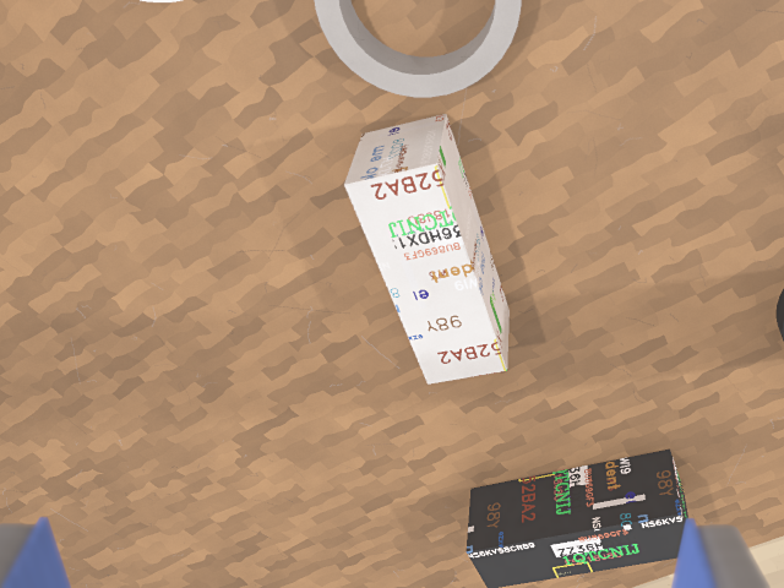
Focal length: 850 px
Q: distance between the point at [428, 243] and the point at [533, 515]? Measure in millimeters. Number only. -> 257
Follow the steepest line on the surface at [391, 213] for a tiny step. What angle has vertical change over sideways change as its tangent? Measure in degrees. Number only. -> 0
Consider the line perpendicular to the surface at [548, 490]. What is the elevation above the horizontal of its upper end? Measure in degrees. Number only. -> 0
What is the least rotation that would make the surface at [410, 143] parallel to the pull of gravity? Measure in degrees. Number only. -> 0
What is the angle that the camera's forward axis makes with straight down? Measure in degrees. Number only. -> 38
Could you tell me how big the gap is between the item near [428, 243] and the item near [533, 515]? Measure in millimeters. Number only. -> 156
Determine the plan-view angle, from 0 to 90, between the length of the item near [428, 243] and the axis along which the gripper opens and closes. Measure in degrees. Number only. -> 73
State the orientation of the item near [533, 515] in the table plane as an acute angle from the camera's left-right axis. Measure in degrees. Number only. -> 24
